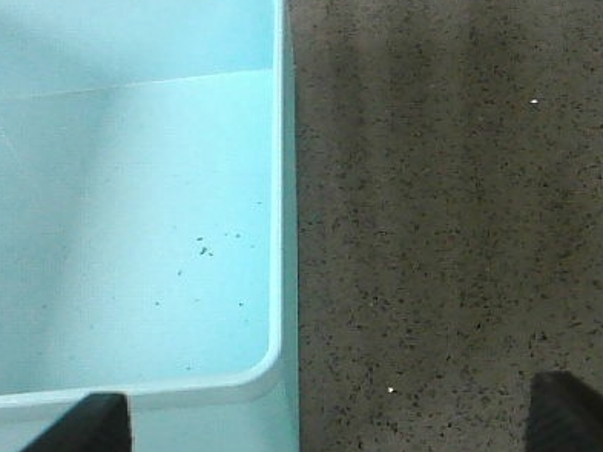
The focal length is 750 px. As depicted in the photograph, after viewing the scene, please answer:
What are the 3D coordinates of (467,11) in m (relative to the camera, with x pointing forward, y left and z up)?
(0.536, -0.119, 0.154)

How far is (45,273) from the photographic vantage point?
1.393 feet

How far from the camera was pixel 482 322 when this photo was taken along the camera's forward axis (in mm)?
356

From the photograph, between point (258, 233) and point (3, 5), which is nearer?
point (258, 233)

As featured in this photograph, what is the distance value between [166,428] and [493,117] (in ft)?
0.940

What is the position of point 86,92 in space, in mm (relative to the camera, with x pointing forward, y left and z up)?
(540, 149, 93)

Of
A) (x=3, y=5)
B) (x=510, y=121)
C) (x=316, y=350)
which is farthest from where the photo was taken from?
(x=3, y=5)

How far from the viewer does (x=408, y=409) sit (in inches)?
13.09

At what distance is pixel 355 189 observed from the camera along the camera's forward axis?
1.422 feet

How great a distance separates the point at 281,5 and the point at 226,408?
21.3 cm

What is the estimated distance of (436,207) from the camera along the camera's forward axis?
41.3 centimetres

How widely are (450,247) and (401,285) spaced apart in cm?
3.6

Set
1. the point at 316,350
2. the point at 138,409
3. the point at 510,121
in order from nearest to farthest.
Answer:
the point at 138,409 → the point at 316,350 → the point at 510,121

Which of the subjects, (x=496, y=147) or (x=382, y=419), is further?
(x=496, y=147)

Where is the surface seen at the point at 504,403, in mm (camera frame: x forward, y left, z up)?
(327, -89, -79)

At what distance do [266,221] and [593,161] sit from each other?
0.187 m

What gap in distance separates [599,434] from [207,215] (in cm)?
36.0

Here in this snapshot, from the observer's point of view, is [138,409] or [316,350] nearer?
[138,409]

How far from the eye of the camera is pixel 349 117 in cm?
47.9

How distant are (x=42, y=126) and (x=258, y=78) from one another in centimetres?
14.8

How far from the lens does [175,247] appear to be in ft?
1.389

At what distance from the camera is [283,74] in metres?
0.343

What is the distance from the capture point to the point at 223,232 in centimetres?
42.6
